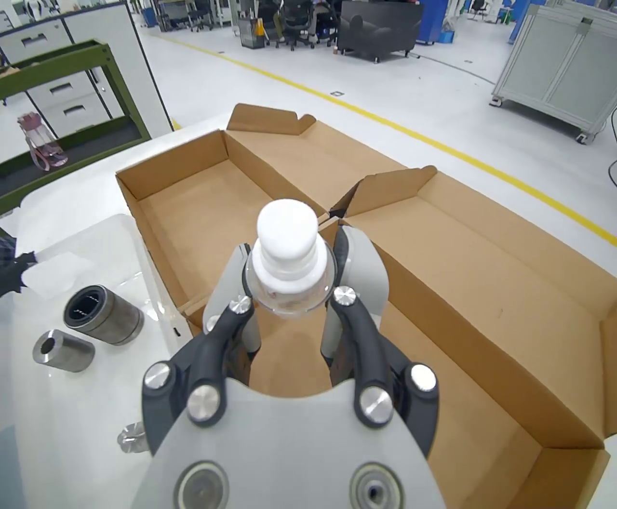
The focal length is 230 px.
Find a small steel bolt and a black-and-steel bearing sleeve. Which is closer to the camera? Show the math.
Small steel bolt: pixel (129, 438), depth ≈ 19.3 cm
Black-and-steel bearing sleeve: pixel (104, 313), depth ≈ 24.0 cm
Compare the depths: 19.3 < 24.0
Closer: small steel bolt
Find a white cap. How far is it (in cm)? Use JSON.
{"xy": [286, 251], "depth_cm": 7.3}
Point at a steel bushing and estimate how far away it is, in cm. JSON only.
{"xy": [62, 351], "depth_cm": 23.7}
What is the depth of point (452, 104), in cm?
215.6
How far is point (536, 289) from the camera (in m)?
0.28
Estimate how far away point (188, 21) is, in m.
4.42
